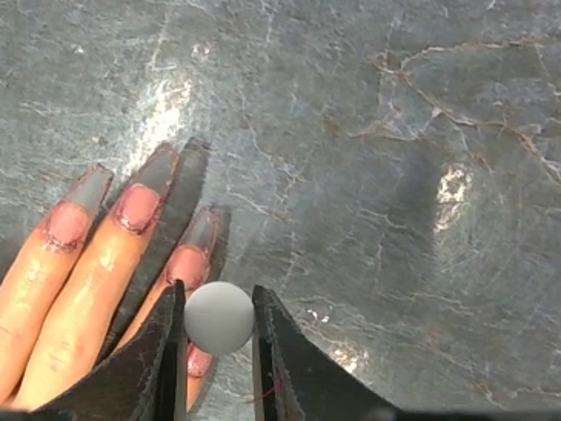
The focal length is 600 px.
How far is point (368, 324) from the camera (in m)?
0.171
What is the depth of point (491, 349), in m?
0.164
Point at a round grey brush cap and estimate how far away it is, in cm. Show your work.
Pixel: (219, 309)
Edge pixels: (219, 281), (219, 354)
Apparent span = 354 − 281 = 73 px
True span ≈ 1.7 cm
Depth = focal length × true span / apparent span = 600 × 1.7 / 73 = 14.0 cm
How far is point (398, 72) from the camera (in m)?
0.153
